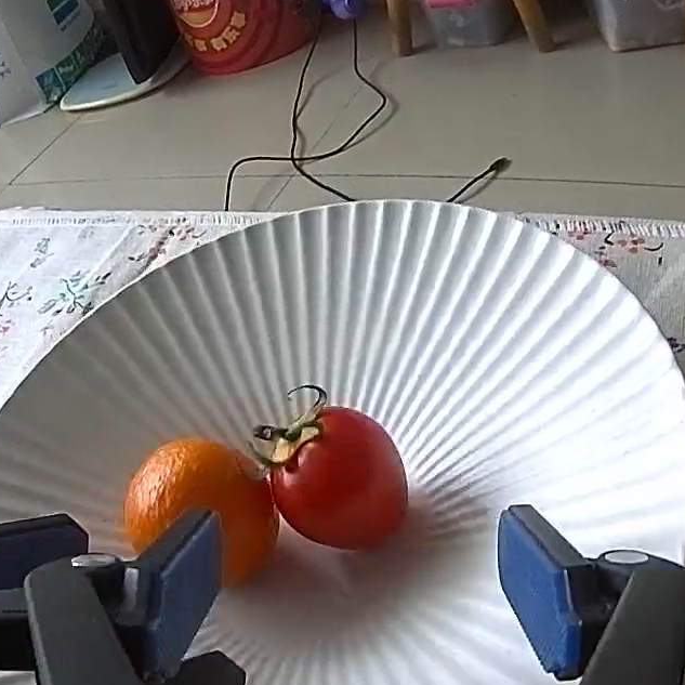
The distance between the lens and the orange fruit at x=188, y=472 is 20 cm.
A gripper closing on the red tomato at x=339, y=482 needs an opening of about 4 cm.
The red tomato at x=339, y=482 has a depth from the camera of 20 cm.
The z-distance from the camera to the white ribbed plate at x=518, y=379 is 22 cm.
